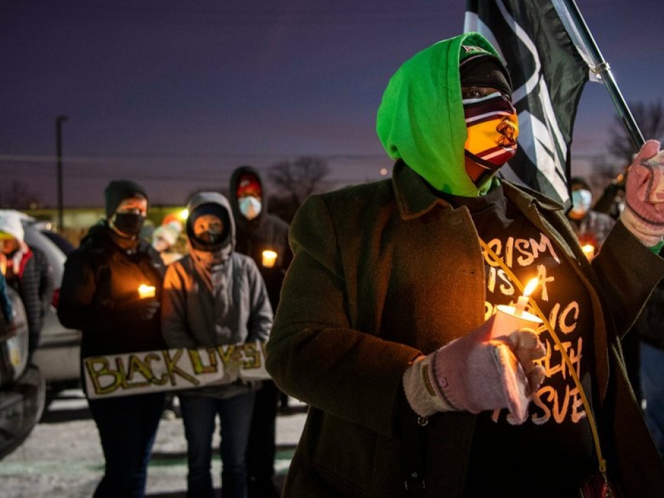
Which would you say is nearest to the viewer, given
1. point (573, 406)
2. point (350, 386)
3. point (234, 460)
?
point (350, 386)

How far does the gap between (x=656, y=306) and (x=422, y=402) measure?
15.4 feet

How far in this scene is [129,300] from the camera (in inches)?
155

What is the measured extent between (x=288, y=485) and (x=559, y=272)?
918mm

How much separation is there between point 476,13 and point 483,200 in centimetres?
129

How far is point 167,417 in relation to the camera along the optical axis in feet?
22.6

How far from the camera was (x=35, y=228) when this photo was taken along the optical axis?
22.5 feet

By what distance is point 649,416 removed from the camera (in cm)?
530

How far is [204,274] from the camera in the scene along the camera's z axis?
408 centimetres

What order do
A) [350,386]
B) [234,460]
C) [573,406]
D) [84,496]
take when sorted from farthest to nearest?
1. [84,496]
2. [234,460]
3. [573,406]
4. [350,386]

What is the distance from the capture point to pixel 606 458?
1.75 m

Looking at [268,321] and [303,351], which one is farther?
[268,321]

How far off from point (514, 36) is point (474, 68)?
3.68 feet

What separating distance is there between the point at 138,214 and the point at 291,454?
2.48 metres

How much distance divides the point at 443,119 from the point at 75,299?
295 centimetres

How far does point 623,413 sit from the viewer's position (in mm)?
1748

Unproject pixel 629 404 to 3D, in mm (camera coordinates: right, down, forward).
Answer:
(798, 418, 1748)

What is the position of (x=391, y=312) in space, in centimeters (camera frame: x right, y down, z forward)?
(14, 15, 154)

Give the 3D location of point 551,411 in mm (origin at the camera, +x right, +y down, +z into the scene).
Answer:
(549, 406, 1624)

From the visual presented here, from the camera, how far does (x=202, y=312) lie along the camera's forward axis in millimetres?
4053

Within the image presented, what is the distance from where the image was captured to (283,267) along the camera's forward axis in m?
5.08

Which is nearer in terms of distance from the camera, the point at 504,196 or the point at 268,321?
the point at 504,196

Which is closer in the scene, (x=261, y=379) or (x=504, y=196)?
(x=504, y=196)
